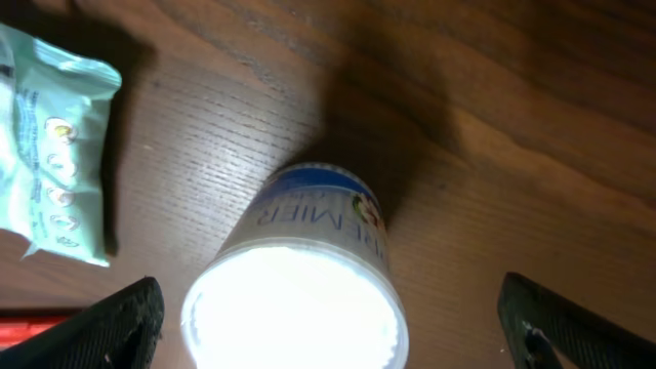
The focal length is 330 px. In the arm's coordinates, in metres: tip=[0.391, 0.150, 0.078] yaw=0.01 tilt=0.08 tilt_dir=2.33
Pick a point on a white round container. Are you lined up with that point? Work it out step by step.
White round container: at (311, 226)
Going straight down, the gripper lands at: (326, 279)
Gap right in the image ≈ -0.006 m
Gap up in the image ≈ 0.011 m
Image right, in the arm's axes = (cos(yaw), sin(yaw)) = (cos(0.01), sin(0.01)) = (1.000, 0.010)
Image up, in the arm's axes = (-sin(yaw), cos(yaw)) = (-0.010, 1.000)
Move = gap right × image right + gap up × image up = -0.006 × (1.000, 0.010) + 0.011 × (-0.010, 1.000) = (-0.006, 0.011) m
Goal = tip + move = (0.391, 0.150) + (-0.006, 0.011) = (0.385, 0.161) m
Distance to move = √((-0.006)² + 0.011²) = 0.013 m
Lined up (within 0.02 m)? 0.013 < 0.02, so yes
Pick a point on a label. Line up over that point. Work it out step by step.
Label: at (315, 204)
Going straight down, the gripper lands at: (326, 279)
Gap right in the image ≈ -0.006 m
Gap up in the image ≈ 0.012 m
Image right, in the arm's axes = (cos(yaw), sin(yaw)) = (cos(0.01), sin(0.01)) = (1.000, 0.010)
Image up, in the arm's axes = (-sin(yaw), cos(yaw)) = (-0.010, 1.000)
Move = gap right × image right + gap up × image up = -0.006 × (1.000, 0.010) + 0.012 × (-0.010, 1.000) = (-0.006, 0.012) m
Goal = tip + move = (0.391, 0.150) + (-0.006, 0.012) = (0.385, 0.162) m
Distance to move = √((-0.006)² + 0.012²) = 0.013 m
Lined up before moving (within 0.02 m)? 0.013 < 0.02, so yes
